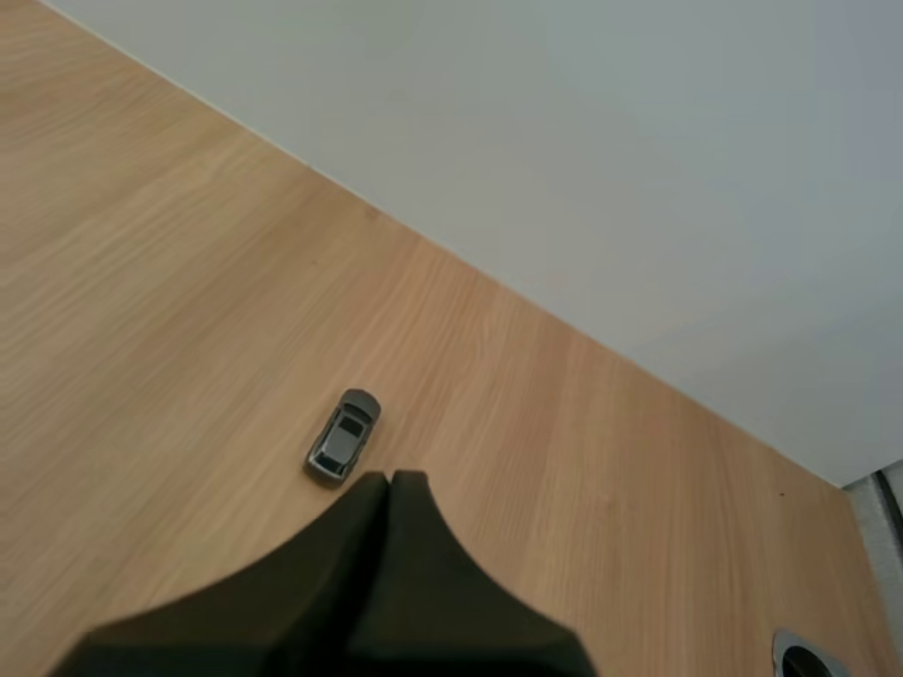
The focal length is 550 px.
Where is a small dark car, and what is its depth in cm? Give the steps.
Pixel: (333, 454)
Edge pixels: (326, 425), (362, 446)
Size in the image = √((362 − 326)² + (446 − 425)²) = 42 px
Physical size ≈ 2.4 cm
Distance from the camera = focal length × physical size / size in the image = 550 × 2.4 / 42 = 31.4 cm
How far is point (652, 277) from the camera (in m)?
0.456
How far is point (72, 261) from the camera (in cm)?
32.8
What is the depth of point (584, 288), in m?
0.483
